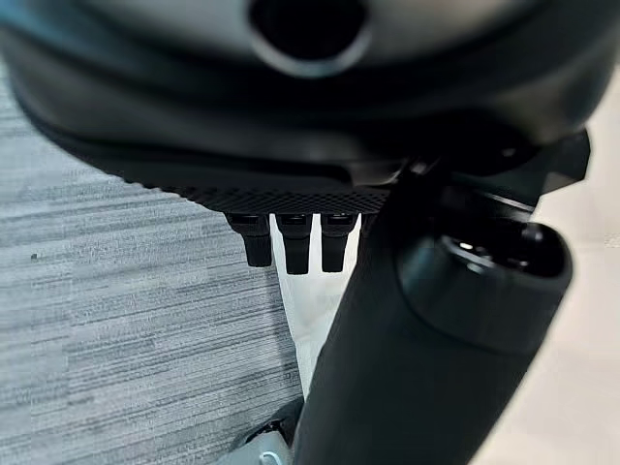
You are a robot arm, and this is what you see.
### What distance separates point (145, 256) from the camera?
It's about 70.1 cm away.

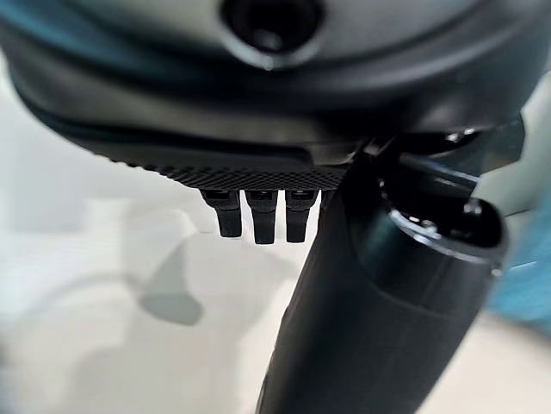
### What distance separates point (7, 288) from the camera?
It's about 16.2 cm away.

